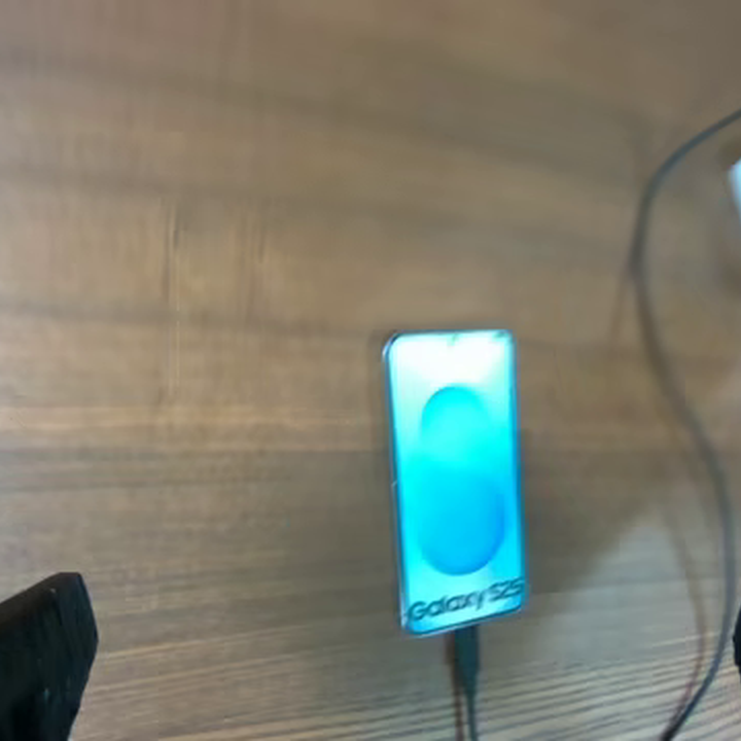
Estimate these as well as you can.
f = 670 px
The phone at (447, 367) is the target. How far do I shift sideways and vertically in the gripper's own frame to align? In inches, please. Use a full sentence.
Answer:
The gripper should go 0.4 in to the right and 2.9 in down.
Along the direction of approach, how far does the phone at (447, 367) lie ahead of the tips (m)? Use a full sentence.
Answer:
In the pointing direction, the distance still to close between the jaws and the phone at (447, 367) is 0.229 m.
